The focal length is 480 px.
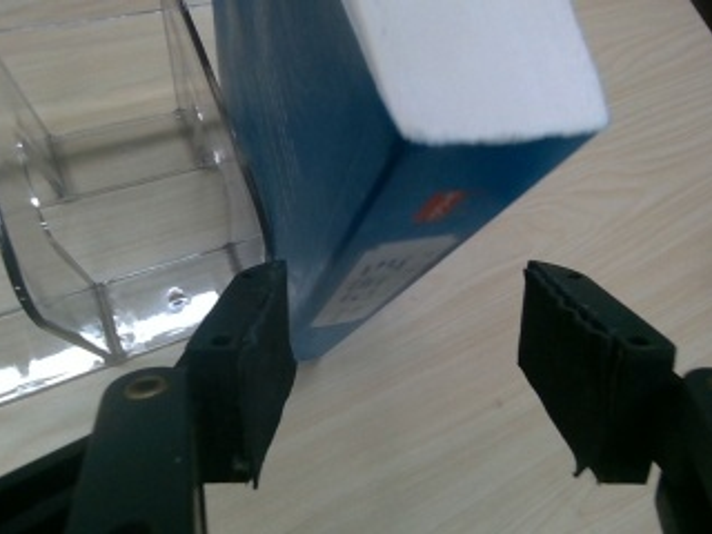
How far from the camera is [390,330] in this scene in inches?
11.77

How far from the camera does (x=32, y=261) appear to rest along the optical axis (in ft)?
0.540

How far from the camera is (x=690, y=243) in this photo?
0.384 metres

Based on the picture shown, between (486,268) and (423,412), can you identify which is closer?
(423,412)

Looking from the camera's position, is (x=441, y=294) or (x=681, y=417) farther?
(x=441, y=294)

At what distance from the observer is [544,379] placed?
94mm

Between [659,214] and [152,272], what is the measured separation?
1.245 feet

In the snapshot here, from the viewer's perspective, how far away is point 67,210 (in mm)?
272

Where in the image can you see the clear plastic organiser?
(54, 223)

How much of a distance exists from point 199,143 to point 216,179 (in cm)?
2.6

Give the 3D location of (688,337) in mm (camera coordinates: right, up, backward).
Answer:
(247, -52, -355)

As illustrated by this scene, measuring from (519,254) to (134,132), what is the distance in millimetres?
266

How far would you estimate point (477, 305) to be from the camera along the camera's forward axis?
0.319 metres

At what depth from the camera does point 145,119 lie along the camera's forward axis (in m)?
0.300

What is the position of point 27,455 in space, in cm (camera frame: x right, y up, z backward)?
(-16.0, -9.2, -23.3)

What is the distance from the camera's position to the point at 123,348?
0.846 ft

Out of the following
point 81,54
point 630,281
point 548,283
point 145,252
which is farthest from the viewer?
point 630,281

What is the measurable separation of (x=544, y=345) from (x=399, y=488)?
21.0cm
